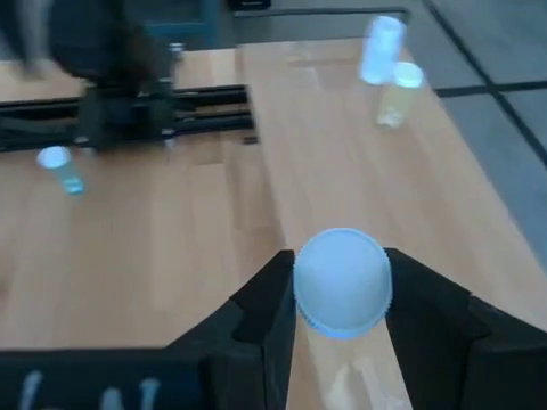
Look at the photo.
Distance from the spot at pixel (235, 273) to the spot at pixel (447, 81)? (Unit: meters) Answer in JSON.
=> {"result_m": 1.938}
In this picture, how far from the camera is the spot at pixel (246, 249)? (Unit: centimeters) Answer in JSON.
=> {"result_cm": 44.1}
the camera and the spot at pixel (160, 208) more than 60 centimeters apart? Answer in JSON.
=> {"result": false}
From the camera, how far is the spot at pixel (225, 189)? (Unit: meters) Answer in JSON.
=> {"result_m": 0.488}
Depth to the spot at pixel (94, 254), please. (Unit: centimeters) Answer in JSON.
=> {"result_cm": 43.5}
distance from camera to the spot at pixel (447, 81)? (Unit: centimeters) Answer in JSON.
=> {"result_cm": 191.0}
